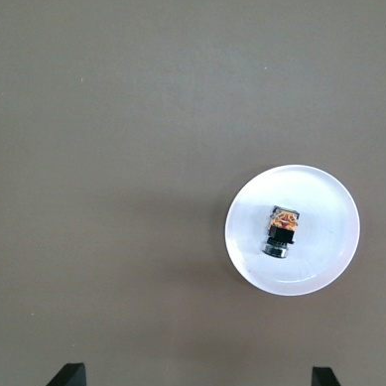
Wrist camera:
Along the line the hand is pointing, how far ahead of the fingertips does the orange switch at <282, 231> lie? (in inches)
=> Moving straight along its axis, the tool tip reaches the level of the orange switch at <282, 231> after 14.2 inches.
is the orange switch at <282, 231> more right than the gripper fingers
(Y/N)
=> Y
